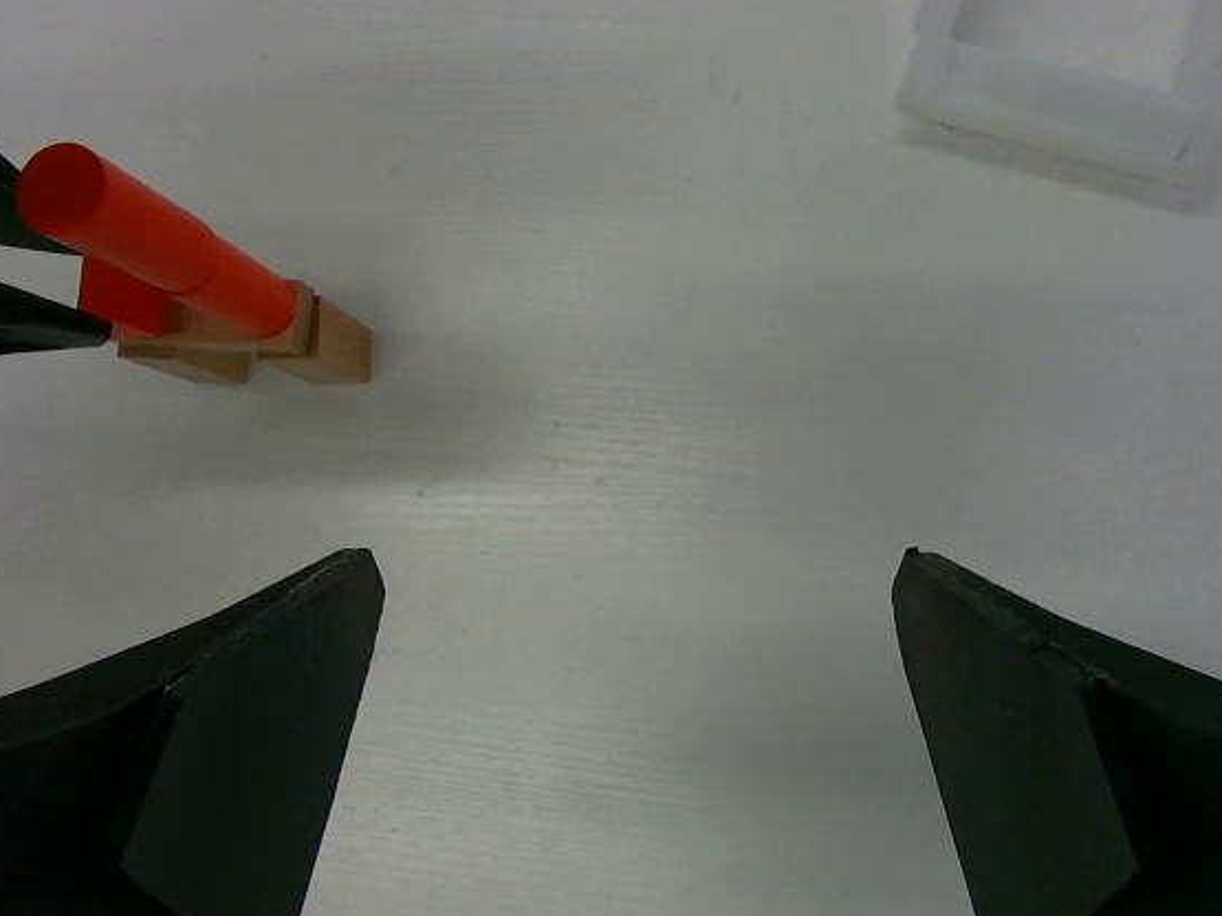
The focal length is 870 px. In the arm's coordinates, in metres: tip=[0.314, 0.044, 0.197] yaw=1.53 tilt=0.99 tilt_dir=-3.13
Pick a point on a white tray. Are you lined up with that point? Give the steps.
White tray: pixel (1102, 36)
Spot straight below the gripper: (679, 566)
Error right in the picture ≈ 0.178 m
Error up in the picture ≈ 0.215 m
Picture right, in the arm's axes = (cos(yaw), sin(yaw)) = (cos(1.53), sin(1.53)) = (0.041, 0.999)
Picture up, in the arm's axes = (-sin(yaw), cos(yaw)) = (-0.999, 0.041)
Move = error right · picture right + error up · picture up = 0.178 · (0.041, 0.999) + 0.215 · (-0.999, 0.041) = (-0.207, 0.187) m
New position = tip + move = (0.314, 0.044) + (-0.207, 0.187) = (0.107, 0.231) m
Distance to move = √((-0.207)² + 0.187²) = 0.279 m
Lined up (within 0.02 m)? 0.279 ≥ 0.02, so no
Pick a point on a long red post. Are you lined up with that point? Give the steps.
Long red post: pixel (157, 238)
Spot straight below the gripper: (679, 566)
Error right in the picture ≈ -0.135 m
Error up in the picture ≈ 0.089 m
Picture right, in the arm's axes = (cos(yaw), sin(yaw)) = (cos(1.53), sin(1.53)) = (0.041, 0.999)
Picture up, in the arm's axes = (-sin(yaw), cos(yaw)) = (-0.999, 0.041)
Move = error right · picture right + error up · picture up = -0.135 · (0.041, 0.999) + 0.089 · (-0.999, 0.041) = (-0.094, -0.131) m
New position = tip + move = (0.314, 0.044) + (-0.094, -0.131) = (0.220, -0.087) m
Distance to move = √((-0.094)² + (-0.131)²) = 0.161 m
Lined up (within 0.02 m)? 0.161 ≥ 0.02, so no
